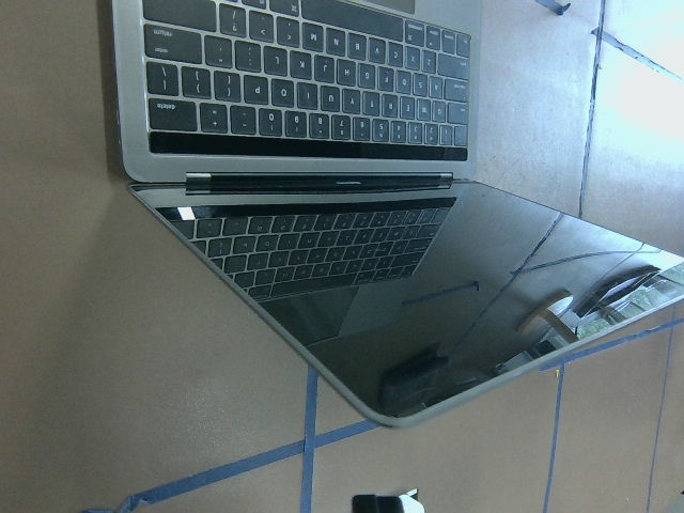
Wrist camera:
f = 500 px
### Of the spot at 106,469 and the spot at 293,280, which one is farther from the camera?
(A) the spot at 293,280
(B) the spot at 106,469
(B)

### Work out whether the spot at 482,447 or the spot at 335,270 is the more distant one.
(A) the spot at 335,270
(B) the spot at 482,447
(B)

### From the camera's viewpoint, is the spot at 350,294 closer in than the spot at 37,115?
(A) No
(B) Yes
(B)

### what depth is the spot at 590,496 at
(A) 74.5 centimetres
(B) 43.4 centimetres
(C) 25.3 centimetres
(D) 127.9 centimetres
(A)

### Measure the straight-line distance from the spot at 590,496 to the spot at 106,469.
(A) 36.6 centimetres
(B) 72.7 centimetres
(B)

### How far from the spot at 482,447 is the spot at 293,280?
(A) 24.0 centimetres
(B) 42.8 centimetres
(B)

